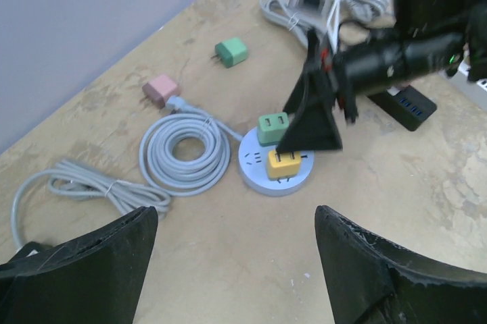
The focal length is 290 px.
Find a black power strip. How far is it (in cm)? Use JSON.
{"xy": [407, 106], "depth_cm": 46.2}
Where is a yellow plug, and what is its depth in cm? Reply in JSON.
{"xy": [284, 163], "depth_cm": 36.2}
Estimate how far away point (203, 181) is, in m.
0.411
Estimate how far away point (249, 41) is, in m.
0.551
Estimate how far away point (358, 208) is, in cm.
41.6
